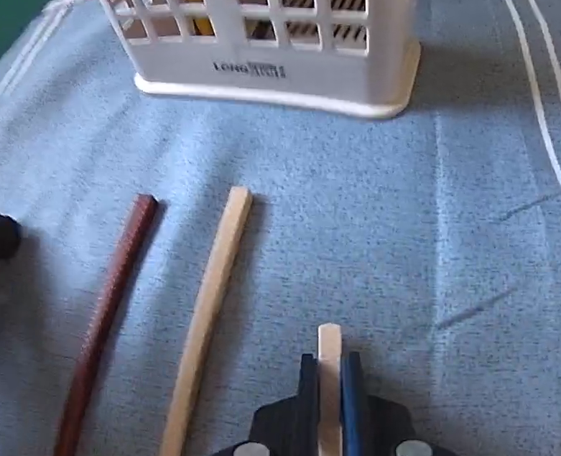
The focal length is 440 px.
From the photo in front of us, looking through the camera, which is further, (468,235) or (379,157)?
(379,157)

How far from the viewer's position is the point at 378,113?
175 mm

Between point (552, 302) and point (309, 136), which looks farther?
point (309, 136)

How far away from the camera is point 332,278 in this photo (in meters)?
0.147

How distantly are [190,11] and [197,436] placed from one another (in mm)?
156

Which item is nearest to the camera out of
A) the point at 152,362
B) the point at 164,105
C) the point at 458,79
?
the point at 152,362

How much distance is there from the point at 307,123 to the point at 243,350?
97mm

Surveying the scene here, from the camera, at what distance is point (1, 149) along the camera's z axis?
213mm

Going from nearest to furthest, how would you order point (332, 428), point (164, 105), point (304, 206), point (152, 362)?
point (332, 428) → point (152, 362) → point (304, 206) → point (164, 105)

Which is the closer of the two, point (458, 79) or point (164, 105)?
point (458, 79)

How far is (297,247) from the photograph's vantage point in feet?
0.508

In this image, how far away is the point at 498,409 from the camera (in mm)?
114

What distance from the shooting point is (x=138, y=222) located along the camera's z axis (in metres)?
0.166

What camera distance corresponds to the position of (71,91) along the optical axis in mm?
224

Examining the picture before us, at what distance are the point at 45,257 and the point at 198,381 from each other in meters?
0.091

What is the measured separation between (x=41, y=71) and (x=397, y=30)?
0.727 ft

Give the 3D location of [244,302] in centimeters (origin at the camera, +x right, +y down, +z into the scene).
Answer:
(-1.2, 2.5, 14.8)

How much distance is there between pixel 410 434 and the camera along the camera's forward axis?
8.1cm

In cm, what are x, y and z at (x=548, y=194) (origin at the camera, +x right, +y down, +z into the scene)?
(10.2, -1.4, 14.6)

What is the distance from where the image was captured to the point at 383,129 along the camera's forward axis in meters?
0.175

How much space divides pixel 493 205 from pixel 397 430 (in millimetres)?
101

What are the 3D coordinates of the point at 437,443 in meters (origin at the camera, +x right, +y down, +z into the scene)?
(0.045, 0.063, 0.113)

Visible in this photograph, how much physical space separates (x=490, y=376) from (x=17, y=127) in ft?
0.859
